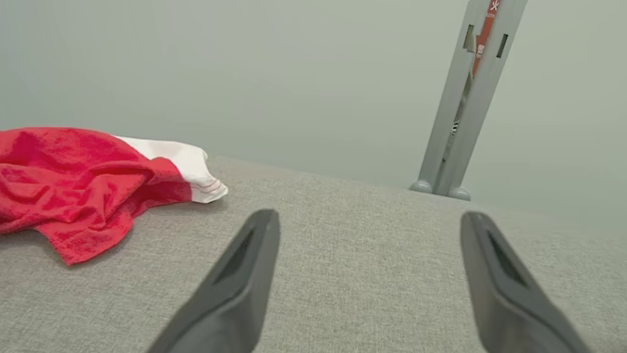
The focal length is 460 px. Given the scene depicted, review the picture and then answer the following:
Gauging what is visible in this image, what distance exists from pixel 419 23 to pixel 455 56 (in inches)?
2.94

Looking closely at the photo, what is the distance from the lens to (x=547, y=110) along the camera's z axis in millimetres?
693

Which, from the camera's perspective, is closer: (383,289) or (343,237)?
(383,289)

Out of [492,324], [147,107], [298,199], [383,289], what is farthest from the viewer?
[147,107]

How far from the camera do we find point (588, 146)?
712 millimetres

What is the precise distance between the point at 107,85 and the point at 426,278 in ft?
2.047

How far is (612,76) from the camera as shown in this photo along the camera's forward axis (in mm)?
661

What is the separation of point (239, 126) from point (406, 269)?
49.5cm

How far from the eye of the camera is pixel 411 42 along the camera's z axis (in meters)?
0.670

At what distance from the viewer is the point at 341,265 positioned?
307mm

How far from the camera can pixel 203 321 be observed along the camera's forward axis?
7.5cm

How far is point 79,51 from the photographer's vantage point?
717 mm

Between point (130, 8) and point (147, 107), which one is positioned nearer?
point (130, 8)

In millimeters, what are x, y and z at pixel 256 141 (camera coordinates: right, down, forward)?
(-92, -57, 759)

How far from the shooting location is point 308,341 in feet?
0.805

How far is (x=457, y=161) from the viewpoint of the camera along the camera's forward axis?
74.9cm

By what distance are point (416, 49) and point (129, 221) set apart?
50.8 centimetres

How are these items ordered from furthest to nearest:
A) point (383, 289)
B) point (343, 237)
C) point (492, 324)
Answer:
point (343, 237) > point (383, 289) > point (492, 324)

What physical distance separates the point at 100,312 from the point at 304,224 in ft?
0.499

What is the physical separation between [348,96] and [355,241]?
0.415 m

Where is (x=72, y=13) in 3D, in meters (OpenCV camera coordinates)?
(-0.350, -0.237, 0.694)

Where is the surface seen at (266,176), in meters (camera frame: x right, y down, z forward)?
(-0.043, 0.000, 0.431)

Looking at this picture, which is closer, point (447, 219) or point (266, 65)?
point (447, 219)
